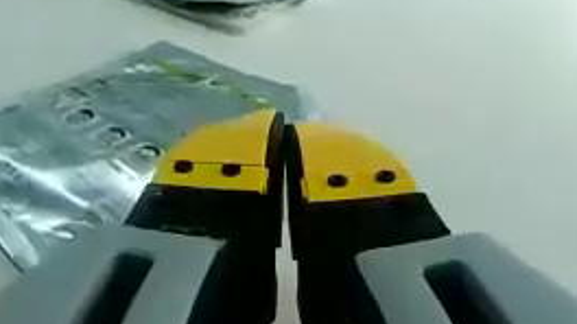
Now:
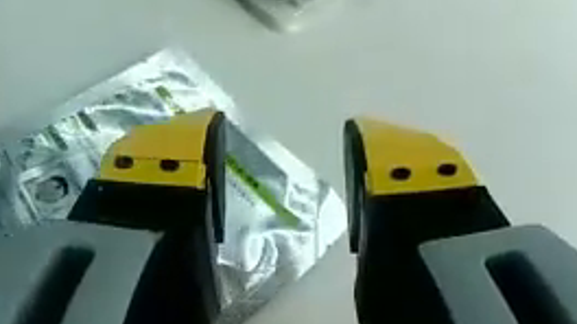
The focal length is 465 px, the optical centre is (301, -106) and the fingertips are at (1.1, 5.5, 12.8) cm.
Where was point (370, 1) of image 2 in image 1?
[308, 15]
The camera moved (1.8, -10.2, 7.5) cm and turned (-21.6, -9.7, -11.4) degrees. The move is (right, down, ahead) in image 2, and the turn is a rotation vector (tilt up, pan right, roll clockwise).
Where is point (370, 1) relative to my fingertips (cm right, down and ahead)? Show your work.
In image 1: (308, 15)
Lens distortion: small
Without the rotation = (308, 15) rotated by (21.6, 9.7, 11.4) degrees = (380, -155)
Disparity in y = -155 - 1 = -156 px
Pixels from centre = -155 - (-106) = -49 px
Depth = (focal length * move down - pixels from centre * move ahead) / disparity = (465 * (-10.2) - (-49) * 7.5) / (-156) = (-4743 - (-367.5)) / (-156) = -4375.5 / (-156) = 28.0 cm
Right of the camera: about 4.2 cm
Down from the camera: about 6.6 cm
From the fingertips = (right, down, depth) - fingertips = (4.2, 6.6, 28.0) - (1.1, 5.5, 12.8) = (3.1, 1.1, 15.2) cm
Between the fingers? no
